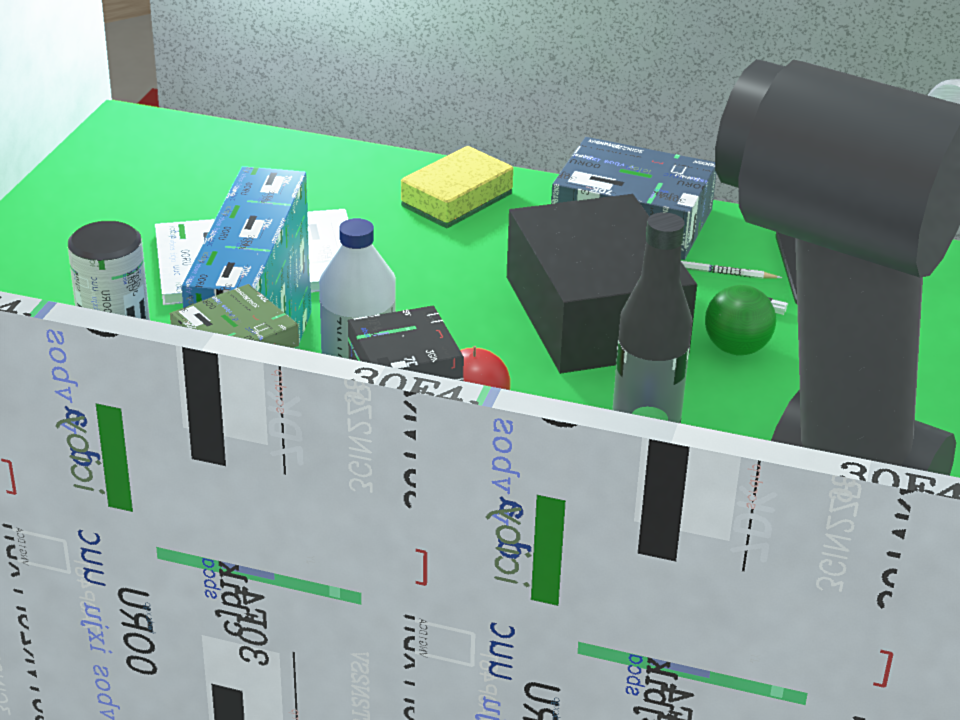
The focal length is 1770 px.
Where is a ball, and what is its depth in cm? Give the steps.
Pixel: (740, 320)
Edges: (705, 320), (775, 320)
Size in the image = 775 - 705 = 70 px
Physical size: about 6.5 cm
Distance = focal length * physical size / size in the image = 1770 * 6.5 / 70 = 164.4 cm
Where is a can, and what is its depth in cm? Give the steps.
Pixel: (109, 268)
Edges: (71, 275), (144, 268)
Size in the image = sqrt((144 - 71)^2 + (275 - 268)^2) = 73 px
Physical size: about 6.4 cm
Distance = focal length * physical size / size in the image = 1770 * 6.4 / 73 = 155.2 cm
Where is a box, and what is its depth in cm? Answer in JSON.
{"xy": [580, 274], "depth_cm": 164.0}
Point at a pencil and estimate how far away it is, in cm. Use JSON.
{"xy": [728, 270], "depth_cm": 179.3}
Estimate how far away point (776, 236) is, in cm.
185.2
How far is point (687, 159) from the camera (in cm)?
187.4
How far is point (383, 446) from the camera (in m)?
1.09
